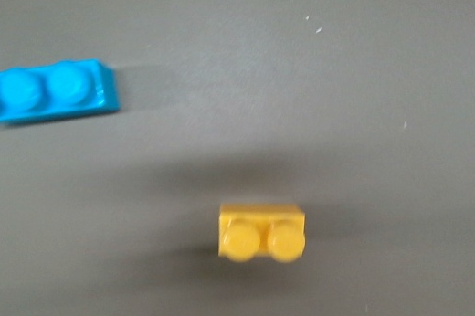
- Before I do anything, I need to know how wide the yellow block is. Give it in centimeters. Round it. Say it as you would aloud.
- six centimetres
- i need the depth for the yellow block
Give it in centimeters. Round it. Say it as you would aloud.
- twenty-six centimetres
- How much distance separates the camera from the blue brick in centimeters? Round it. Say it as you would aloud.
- twenty-two centimetres
